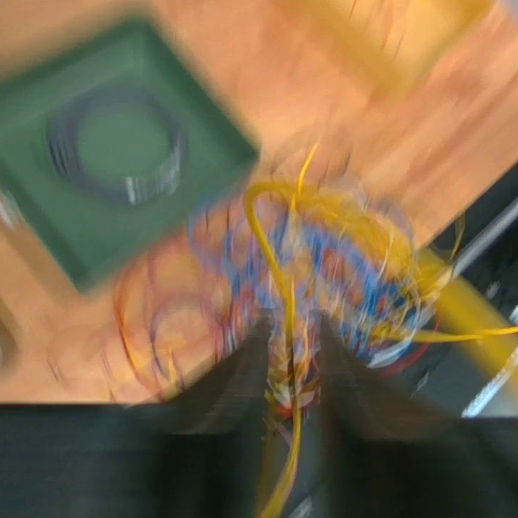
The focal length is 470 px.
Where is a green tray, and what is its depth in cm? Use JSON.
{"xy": [93, 232], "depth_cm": 42.4}
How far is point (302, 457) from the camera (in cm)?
43.3
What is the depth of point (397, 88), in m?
0.515
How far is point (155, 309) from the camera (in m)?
0.427
